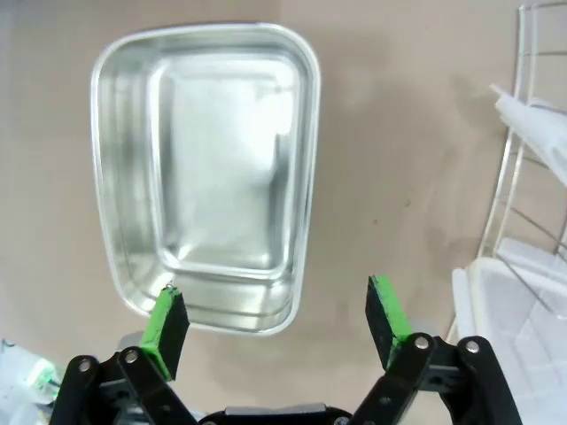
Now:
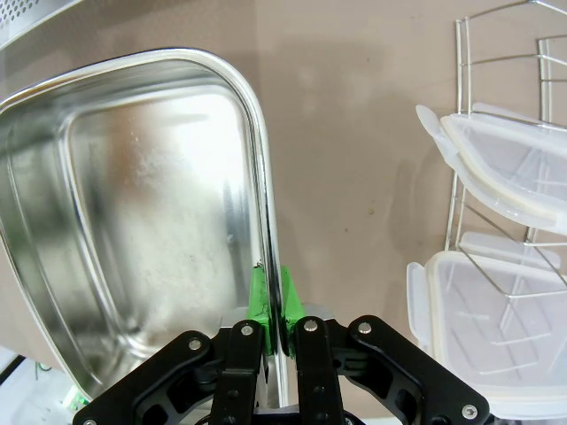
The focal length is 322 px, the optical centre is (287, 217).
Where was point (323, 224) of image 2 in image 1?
[350, 211]
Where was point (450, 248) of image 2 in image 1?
[485, 254]
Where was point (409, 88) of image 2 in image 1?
[467, 67]
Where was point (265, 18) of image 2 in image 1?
out of view
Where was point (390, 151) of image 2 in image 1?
[438, 135]
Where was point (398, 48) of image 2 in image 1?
[459, 21]
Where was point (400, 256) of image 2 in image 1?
[430, 257]
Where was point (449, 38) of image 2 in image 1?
[511, 23]
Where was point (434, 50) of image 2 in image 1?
[496, 32]
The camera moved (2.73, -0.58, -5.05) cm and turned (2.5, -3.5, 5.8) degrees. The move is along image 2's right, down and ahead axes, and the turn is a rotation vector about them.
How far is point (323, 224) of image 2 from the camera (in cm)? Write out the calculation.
Same point in image 1: (350, 211)
Lens distortion: small
With the camera's turn undone = (350, 211) rotated by (-2.5, 3.5, -5.8) degrees = (370, 218)
Disparity in x = 370 − 323 = 47 px
Pixels from centre = 370 − 287 = 83 px
Depth = (focal length × move right − pixels from centre × move ahead) ÷ disparity = (322 × 2.73 − 83 × (-5.05)) ÷ 47 = (879.06 − (-419.15)) ÷ 47 = 1298.21 ÷ 47 = 27.6 cm
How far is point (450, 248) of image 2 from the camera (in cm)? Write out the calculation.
Same point in image 1: (485, 254)
Lens distortion: too large to triangulate
Depth by eye ≈ 26.4 cm
